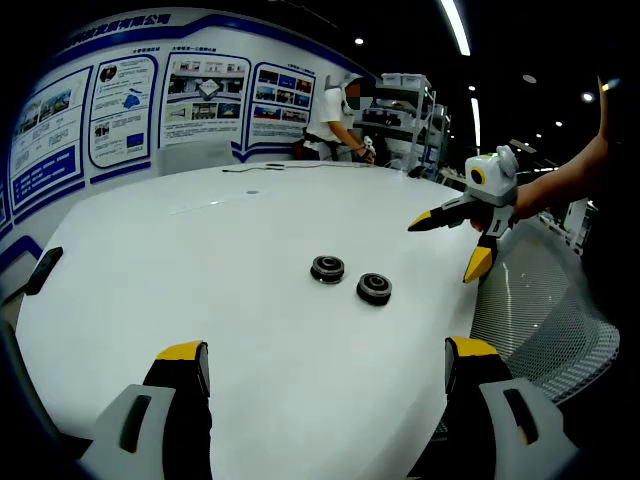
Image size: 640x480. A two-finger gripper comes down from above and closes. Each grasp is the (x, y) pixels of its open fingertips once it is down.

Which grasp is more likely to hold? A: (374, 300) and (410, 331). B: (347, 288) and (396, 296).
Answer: B

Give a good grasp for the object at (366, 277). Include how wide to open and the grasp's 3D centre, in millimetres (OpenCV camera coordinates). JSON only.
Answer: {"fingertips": [[349, 284], [397, 300]], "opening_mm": 65, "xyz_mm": [61, 59, 254]}

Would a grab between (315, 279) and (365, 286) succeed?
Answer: No

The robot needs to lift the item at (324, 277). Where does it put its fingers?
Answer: [[302, 269], [350, 276]]

